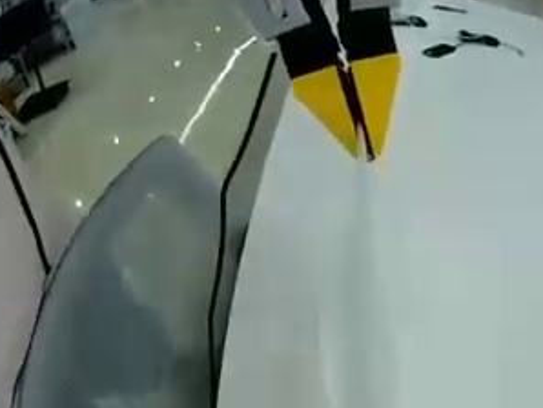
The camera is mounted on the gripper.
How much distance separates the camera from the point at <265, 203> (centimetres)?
approximately 51.5 centimetres
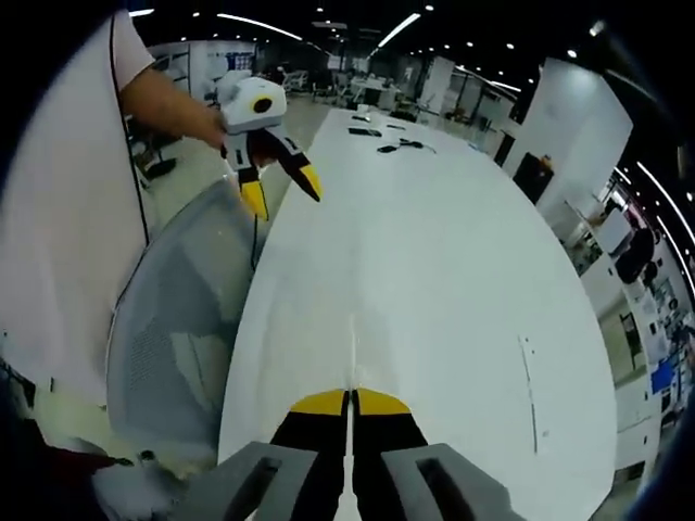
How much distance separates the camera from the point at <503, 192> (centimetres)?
approximately 87.4 centimetres
